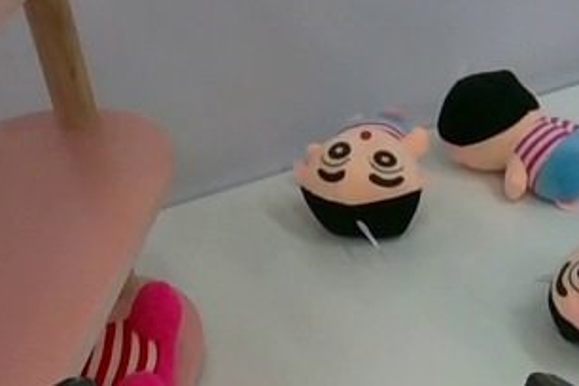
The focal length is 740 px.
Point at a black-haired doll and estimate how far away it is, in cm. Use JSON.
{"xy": [511, 139], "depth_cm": 76.6}
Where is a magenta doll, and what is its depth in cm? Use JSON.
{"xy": [127, 385], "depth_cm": 48.1}
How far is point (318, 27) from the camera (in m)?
0.781
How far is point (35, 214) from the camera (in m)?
0.451
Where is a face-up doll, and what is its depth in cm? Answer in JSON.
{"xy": [360, 182], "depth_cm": 68.6}
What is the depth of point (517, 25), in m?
0.894
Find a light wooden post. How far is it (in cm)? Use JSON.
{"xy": [61, 50], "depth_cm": 50.0}
